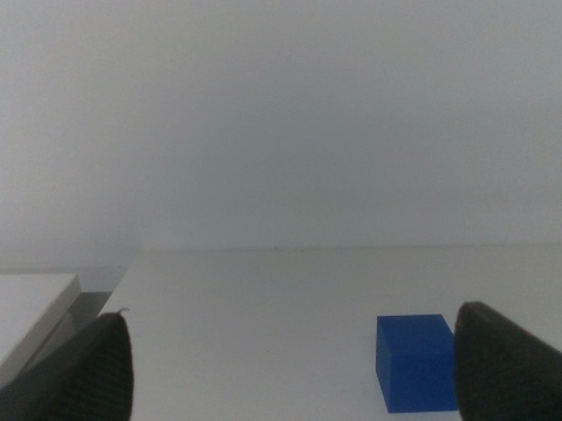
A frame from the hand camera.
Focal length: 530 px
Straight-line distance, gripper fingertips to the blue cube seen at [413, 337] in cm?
approx. 28.8 cm
